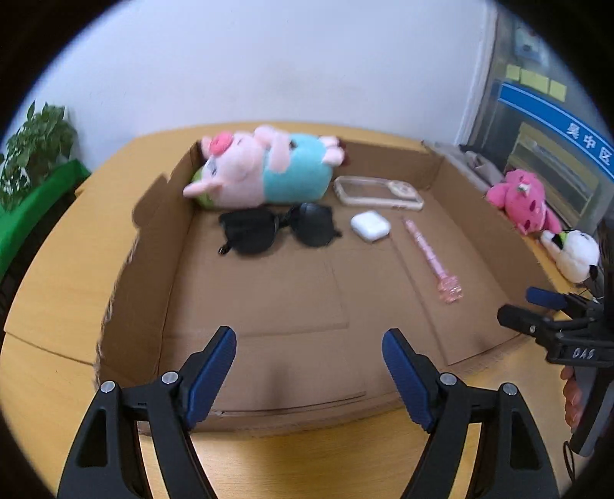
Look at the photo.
After a left-right mirror of this image, would the part of the shallow cardboard box at pixel (131, 307) sit in the right or left half?

right

If only the left half of the picture were kept, would the pink pen at pixel (431, 261) be cropped out?

yes

